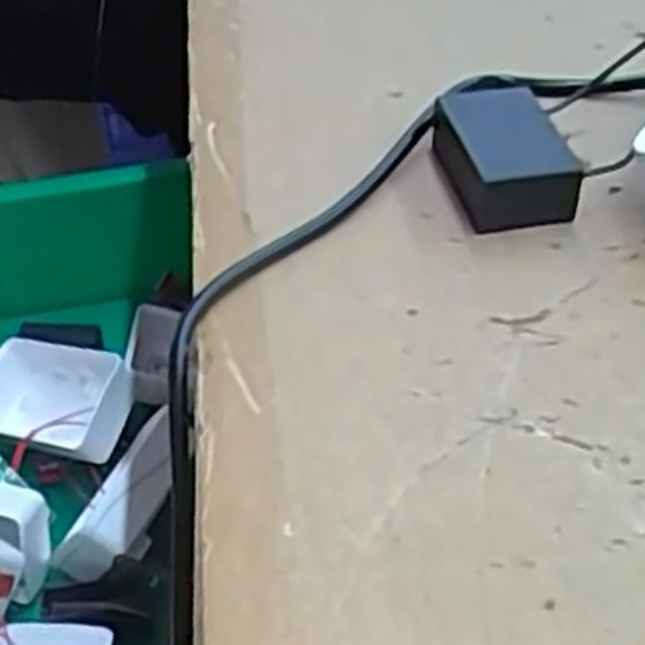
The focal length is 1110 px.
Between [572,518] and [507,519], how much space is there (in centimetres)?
1.4

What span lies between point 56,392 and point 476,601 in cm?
44.3

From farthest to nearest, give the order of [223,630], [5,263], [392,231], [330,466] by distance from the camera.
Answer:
[5,263] → [392,231] → [330,466] → [223,630]

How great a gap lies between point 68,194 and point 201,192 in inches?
13.86

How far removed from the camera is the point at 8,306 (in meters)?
0.700

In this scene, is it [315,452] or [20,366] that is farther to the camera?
[20,366]

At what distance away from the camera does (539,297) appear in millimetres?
291

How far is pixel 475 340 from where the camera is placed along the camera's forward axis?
0.280 metres

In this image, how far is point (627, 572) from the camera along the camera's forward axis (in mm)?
225

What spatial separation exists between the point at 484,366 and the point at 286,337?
50 millimetres

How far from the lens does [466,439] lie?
253 millimetres

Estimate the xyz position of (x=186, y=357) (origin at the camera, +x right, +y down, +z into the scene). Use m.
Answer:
(-0.034, 0.009, 0.279)

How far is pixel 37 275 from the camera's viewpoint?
69.3 cm

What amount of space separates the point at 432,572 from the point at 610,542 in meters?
0.038

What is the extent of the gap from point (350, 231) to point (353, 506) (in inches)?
4.13

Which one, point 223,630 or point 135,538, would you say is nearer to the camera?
point 223,630

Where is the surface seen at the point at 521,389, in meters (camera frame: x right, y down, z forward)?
(0.048, 0.016, 0.267)

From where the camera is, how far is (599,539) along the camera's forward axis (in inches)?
9.05

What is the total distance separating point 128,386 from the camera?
0.586 metres

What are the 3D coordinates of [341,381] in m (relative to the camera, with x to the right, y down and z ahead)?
(0.005, 0.015, 0.267)

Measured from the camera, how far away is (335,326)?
28.4 centimetres

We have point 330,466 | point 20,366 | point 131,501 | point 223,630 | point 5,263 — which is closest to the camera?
point 223,630

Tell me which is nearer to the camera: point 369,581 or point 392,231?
point 369,581
